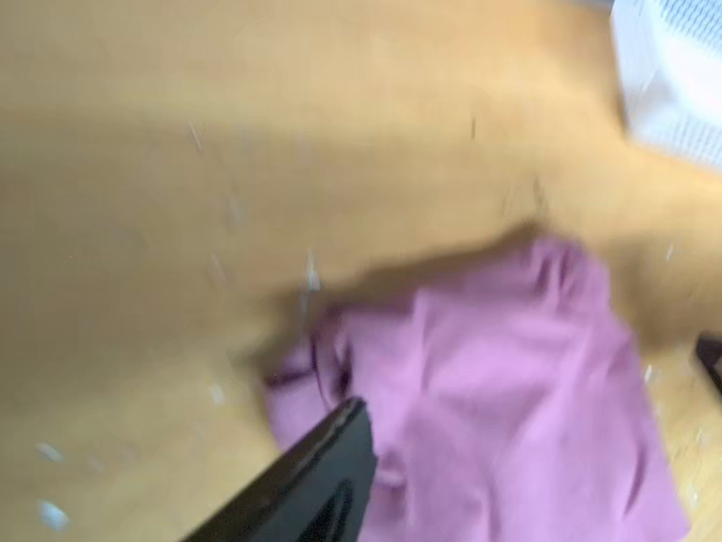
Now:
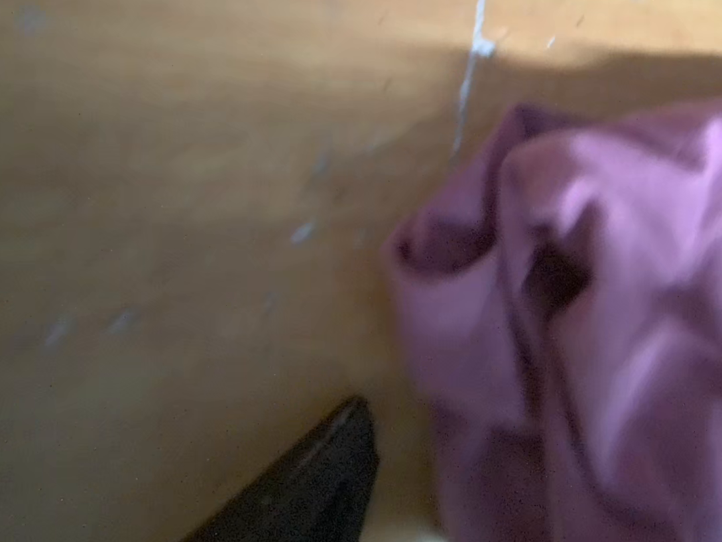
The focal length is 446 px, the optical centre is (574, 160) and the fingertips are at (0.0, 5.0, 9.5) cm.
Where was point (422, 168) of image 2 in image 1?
[279, 344]
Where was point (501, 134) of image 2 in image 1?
[318, 320]
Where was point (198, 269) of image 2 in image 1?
[164, 420]
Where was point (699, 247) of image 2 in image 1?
[424, 351]
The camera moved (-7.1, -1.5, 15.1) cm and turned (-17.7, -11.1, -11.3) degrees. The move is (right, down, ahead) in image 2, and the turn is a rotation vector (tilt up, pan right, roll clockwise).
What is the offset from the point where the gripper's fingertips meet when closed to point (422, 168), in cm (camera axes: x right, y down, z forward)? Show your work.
Match in image 1: (279, 344)
Lens distortion: small, but non-square pixels can throw off triangulation
Depth by eye ≈ 10.9 cm
Right of the camera = (x − centre x) × depth / focal length = (422 − 574) × 10.9 / 446 = -3.7 cm
Down from the camera = (y − centre y) × depth / focal length = (168 − 160) × 10.9 / 446 = 0.2 cm
From the fingertips = (right, down, depth) − fingertips = (-3.7, 0.2, 10.9) − (0.0, 5.0, 9.5) = (-3.7, -4.8, 1.4) cm
Between the fingers? no
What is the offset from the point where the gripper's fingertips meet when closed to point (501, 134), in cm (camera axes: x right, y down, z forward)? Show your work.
Match in image 1: (318, 320)
Lens distortion: small
Corrected for the turn = (318, 320) rotated by (17.7, 11.1, 11.3) degrees = (420, 131)
Shift in x = 420 − 501 = -81 px
Pixels from centre = 420 − 574 = -154 px
Depth = (focal length × move right − pixels from centre × move ahead) / shift = (446 × (-7.1) − (-154) × 15.1) / (-81) = (-3166.6 − (-2325.4)) / (-81) = -841.2 / (-81) = 10.4 cm
Right of the camera = (x − centre x) × depth / focal length = (501 − 574) × 10.4 / 446 = -1.7 cm
Down from the camera = (y − centre y) × depth / focal length = (134 − 160) × 10.4 / 446 = -0.6 cm
From the fingertips = (right, down, depth) − fingertips = (-1.7, -0.6, 10.4) − (0.0, 5.0, 9.5) = (-1.7, -5.6, 0.9) cm
Between the fingers? no
